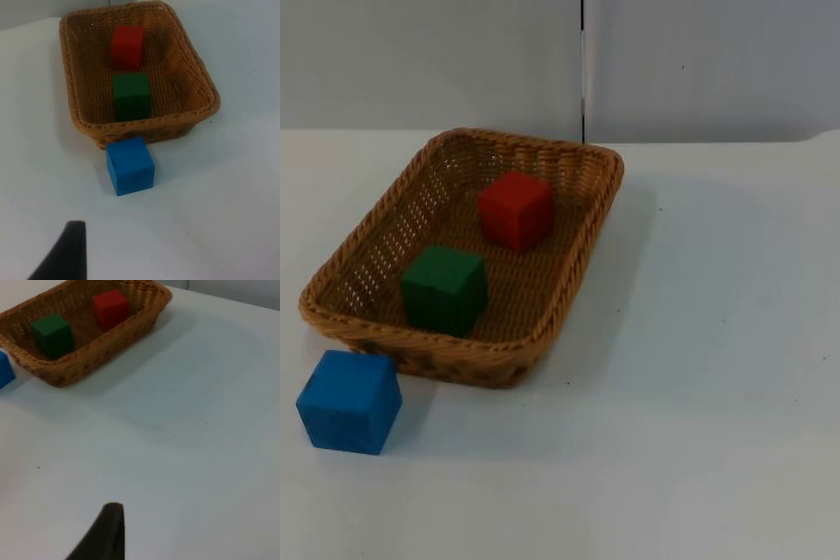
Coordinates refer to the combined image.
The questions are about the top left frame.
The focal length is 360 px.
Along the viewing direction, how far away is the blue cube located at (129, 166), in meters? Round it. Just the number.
0.43
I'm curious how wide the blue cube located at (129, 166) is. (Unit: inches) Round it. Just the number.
2
